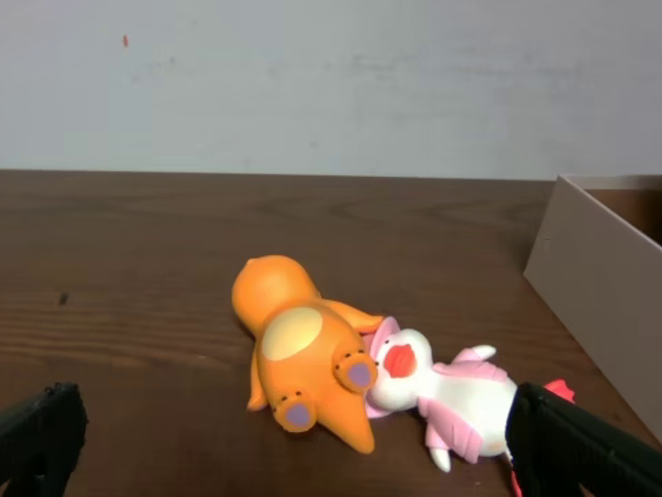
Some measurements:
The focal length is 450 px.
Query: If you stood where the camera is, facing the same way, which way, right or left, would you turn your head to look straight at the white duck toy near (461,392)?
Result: right
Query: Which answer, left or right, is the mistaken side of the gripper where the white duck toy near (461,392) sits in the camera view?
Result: left
